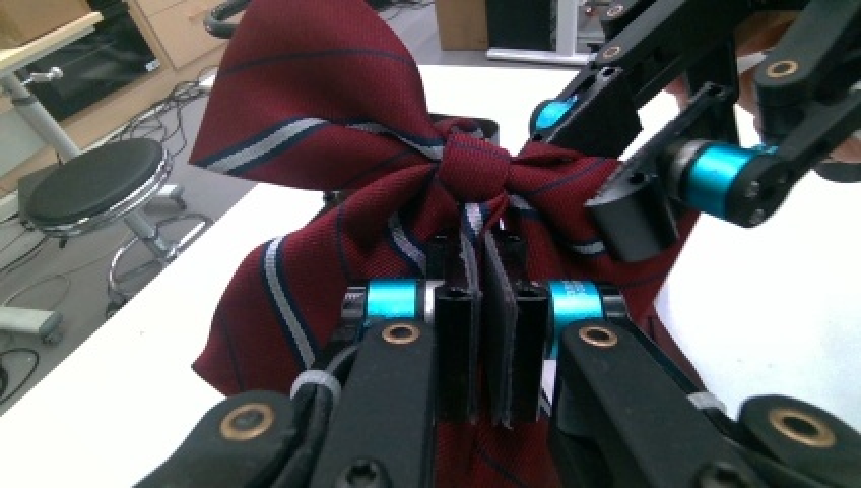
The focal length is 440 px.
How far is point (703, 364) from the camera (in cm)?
25.1
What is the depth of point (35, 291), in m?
1.428
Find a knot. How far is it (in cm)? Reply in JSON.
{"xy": [474, 167], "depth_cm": 8.7}
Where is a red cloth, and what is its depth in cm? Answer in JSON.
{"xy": [317, 125], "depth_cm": 9.2}
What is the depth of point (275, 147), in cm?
9.4
